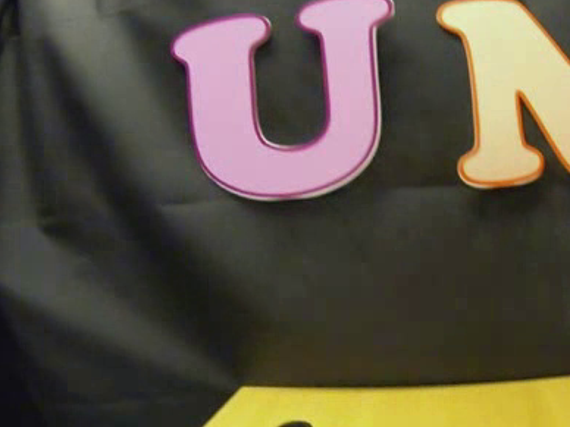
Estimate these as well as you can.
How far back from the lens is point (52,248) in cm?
79.8
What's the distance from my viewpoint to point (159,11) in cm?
70.2
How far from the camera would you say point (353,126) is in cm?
64.7
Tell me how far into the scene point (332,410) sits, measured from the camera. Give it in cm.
62.1
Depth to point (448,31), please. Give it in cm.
60.0
